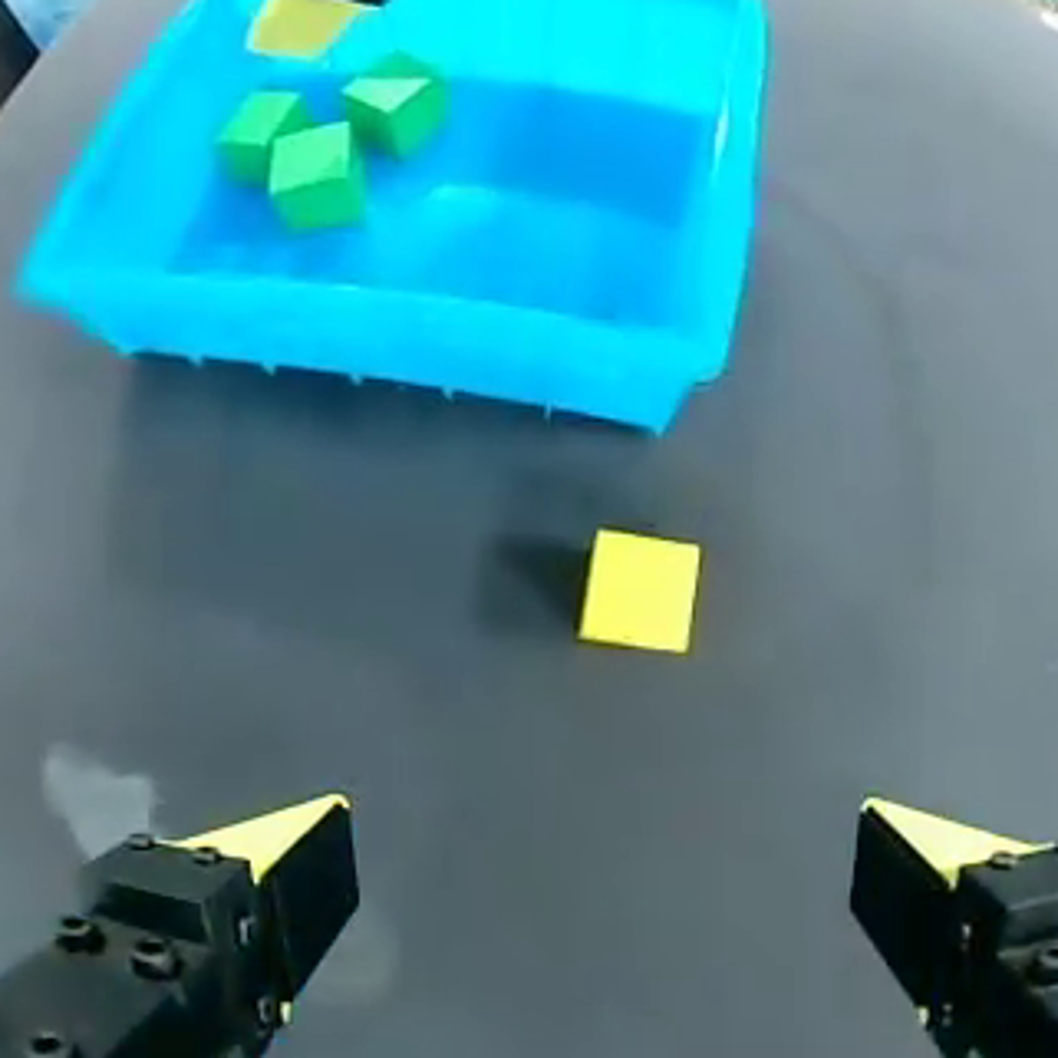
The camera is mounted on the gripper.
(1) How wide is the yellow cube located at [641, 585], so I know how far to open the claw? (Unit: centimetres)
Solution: 3 cm
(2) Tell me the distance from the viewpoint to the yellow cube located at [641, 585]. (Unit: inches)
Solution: 8 in
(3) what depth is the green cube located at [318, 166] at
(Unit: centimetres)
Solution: 20 cm
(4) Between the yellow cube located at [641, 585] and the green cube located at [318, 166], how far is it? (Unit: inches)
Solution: 7 in
